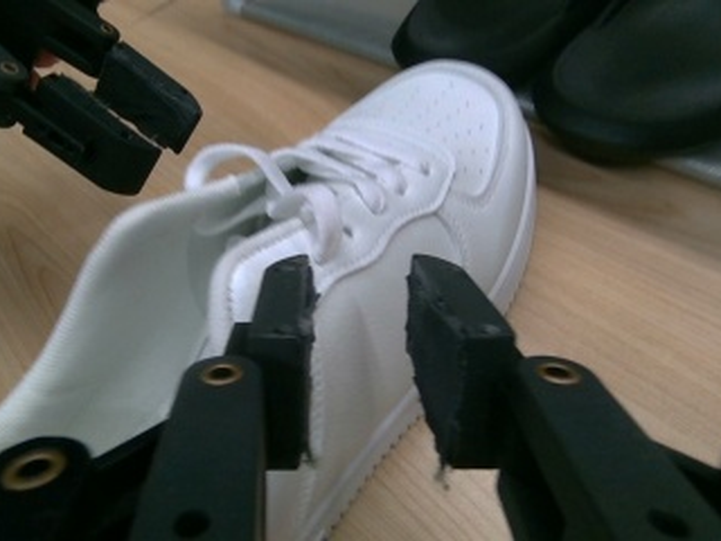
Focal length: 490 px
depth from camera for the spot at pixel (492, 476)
Approximately 0.179 meters.
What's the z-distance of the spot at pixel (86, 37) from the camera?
The camera is 0.178 meters from the spot at pixel (86, 37).
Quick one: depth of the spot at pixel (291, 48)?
Roughly 0.353 meters from the viewpoint.
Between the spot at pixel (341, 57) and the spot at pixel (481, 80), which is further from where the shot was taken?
That would be the spot at pixel (341, 57).
